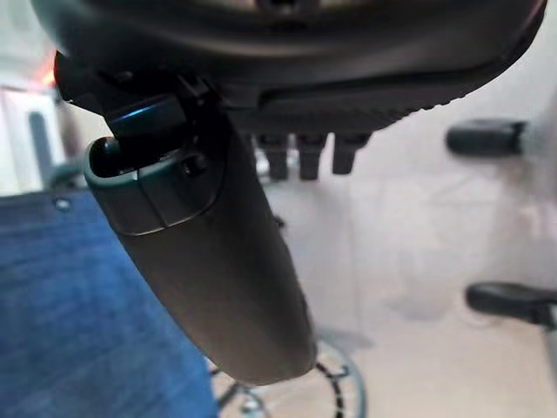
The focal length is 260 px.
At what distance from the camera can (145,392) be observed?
36.1 centimetres

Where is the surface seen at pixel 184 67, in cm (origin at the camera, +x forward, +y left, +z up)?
(4.8, 1.7, 2.7)

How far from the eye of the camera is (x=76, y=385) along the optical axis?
301 mm

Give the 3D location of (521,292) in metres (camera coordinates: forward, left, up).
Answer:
(0.528, -0.492, -0.150)

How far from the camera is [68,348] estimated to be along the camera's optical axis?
304mm

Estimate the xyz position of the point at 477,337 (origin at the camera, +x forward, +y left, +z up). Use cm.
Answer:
(57.0, -43.3, -26.0)

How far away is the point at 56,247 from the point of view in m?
0.312

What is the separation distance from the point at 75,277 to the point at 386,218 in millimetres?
582

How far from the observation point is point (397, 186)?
1.951 feet

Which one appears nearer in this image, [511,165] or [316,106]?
[316,106]

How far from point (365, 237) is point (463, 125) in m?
0.302

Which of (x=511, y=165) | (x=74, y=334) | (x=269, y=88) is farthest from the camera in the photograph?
(x=511, y=165)

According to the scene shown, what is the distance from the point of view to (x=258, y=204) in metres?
0.067

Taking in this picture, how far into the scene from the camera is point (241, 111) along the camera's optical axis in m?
0.062

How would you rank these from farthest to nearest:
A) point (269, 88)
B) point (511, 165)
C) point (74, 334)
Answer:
point (511, 165)
point (74, 334)
point (269, 88)

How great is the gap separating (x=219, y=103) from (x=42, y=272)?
0.360 meters

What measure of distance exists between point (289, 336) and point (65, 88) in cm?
8.4

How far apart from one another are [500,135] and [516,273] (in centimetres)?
27.9

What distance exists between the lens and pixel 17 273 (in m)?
0.278

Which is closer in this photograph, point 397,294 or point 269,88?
point 269,88

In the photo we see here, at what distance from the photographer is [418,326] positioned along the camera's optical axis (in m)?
0.612

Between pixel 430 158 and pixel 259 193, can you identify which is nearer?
pixel 259 193
